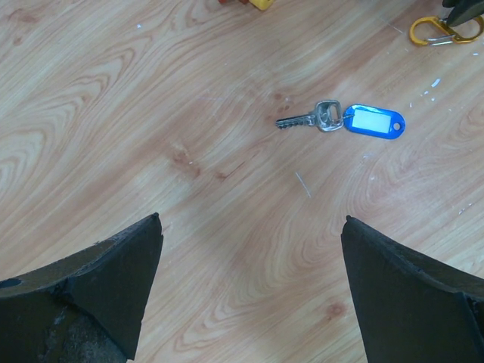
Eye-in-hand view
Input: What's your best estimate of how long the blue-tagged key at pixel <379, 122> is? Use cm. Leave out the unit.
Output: 5.0
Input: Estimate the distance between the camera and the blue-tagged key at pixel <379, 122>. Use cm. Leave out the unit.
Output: 25.7
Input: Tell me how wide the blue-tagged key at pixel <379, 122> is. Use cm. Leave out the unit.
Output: 2.2
